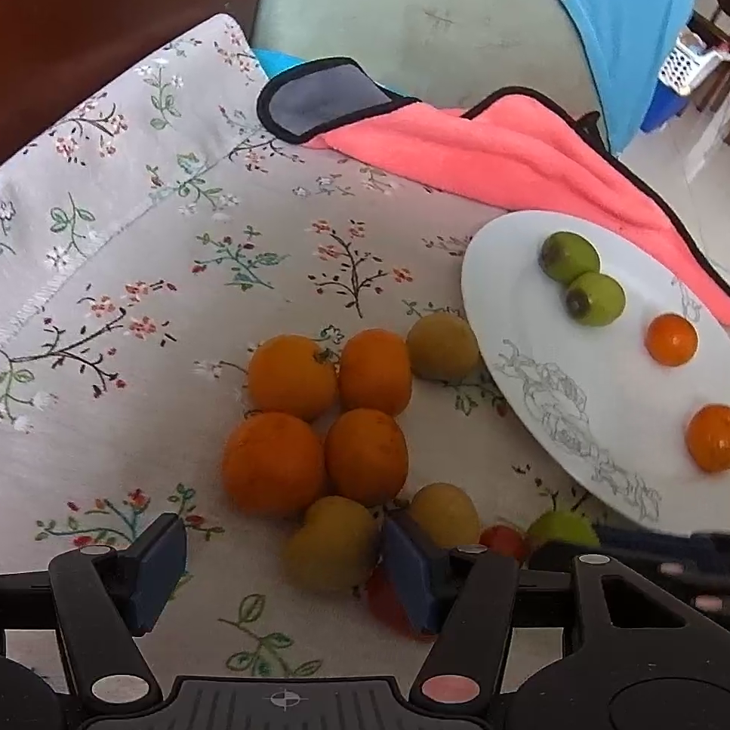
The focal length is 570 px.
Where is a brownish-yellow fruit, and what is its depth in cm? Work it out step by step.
Location: (443, 349)
Edges: (436, 312), (450, 381)
Size in the image = sqrt((450 - 436)**2 + (381 - 312)**2) = 70 px
Physical size ~ 2.8 cm
Distance = focal length * physical size / size in the image = 570 * 2.8 / 70 = 22.8 cm
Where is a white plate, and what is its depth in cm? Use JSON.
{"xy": [611, 414], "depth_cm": 23.0}
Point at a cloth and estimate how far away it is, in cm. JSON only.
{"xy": [99, 291], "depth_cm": 22.1}
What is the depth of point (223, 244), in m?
0.25
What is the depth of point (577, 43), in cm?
30.8
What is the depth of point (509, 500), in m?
0.20
